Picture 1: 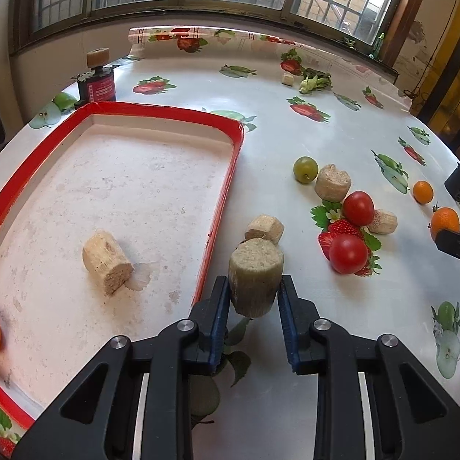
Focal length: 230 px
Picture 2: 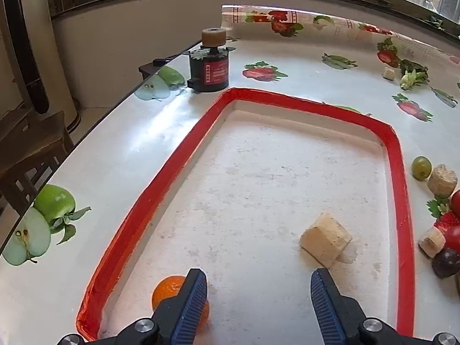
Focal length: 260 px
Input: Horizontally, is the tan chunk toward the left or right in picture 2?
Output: Right
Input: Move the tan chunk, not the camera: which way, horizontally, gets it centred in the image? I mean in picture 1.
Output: Right
